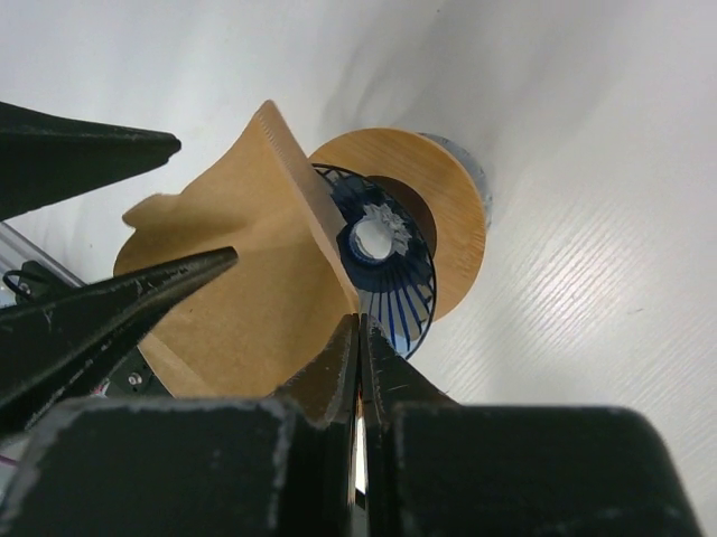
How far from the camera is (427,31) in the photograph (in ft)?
1.015

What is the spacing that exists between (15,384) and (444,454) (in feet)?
0.338

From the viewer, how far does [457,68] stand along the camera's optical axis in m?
0.311

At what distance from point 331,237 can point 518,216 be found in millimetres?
223

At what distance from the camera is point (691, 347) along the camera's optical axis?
319mm

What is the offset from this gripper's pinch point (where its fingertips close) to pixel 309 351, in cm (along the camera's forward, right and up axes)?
(1.3, -1.9, -1.3)

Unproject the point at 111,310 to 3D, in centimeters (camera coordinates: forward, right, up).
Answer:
(11.8, -6.8, -1.1)

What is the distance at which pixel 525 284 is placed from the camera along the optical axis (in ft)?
1.126

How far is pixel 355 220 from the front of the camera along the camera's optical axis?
243 mm

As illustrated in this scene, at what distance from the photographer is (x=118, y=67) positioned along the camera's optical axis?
398mm

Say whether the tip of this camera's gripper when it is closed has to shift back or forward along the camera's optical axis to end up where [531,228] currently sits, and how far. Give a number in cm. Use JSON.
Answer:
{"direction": "forward", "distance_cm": 17.9}

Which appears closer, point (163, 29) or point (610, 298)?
point (610, 298)

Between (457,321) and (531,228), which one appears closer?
(531,228)

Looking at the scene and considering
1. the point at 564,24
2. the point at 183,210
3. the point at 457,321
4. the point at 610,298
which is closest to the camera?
the point at 183,210

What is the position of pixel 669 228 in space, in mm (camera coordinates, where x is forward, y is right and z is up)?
(300, 212, 29)

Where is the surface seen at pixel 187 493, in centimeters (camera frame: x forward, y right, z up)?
(2.9, -1.2, -1.5)

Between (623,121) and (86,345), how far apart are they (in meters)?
0.324

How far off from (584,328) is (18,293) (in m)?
0.590

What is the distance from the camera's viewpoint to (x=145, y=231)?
15.3 cm

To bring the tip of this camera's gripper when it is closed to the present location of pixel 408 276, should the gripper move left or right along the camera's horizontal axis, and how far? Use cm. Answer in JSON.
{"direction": "right", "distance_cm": 2.5}

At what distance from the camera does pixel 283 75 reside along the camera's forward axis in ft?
1.157

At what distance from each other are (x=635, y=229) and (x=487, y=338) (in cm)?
13.7

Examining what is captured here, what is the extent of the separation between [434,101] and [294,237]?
22.1 cm

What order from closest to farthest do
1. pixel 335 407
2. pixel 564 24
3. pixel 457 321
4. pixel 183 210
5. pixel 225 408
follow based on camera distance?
1. pixel 225 408
2. pixel 335 407
3. pixel 183 210
4. pixel 564 24
5. pixel 457 321

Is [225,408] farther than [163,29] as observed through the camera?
No

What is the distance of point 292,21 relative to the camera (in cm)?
33.7

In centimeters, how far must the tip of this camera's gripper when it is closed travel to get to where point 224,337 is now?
5.9
